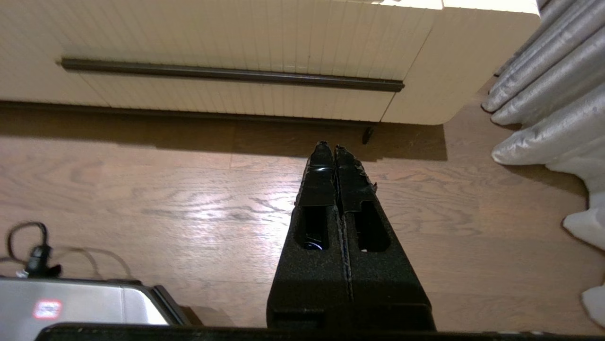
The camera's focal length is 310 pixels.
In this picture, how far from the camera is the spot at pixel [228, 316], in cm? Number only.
65.1

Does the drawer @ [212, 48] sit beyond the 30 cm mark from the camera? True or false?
true

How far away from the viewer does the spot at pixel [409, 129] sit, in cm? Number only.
82.5

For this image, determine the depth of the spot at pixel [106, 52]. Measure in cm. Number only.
50.6

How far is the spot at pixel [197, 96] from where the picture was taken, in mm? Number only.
620

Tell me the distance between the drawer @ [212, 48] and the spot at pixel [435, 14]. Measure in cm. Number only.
33.2

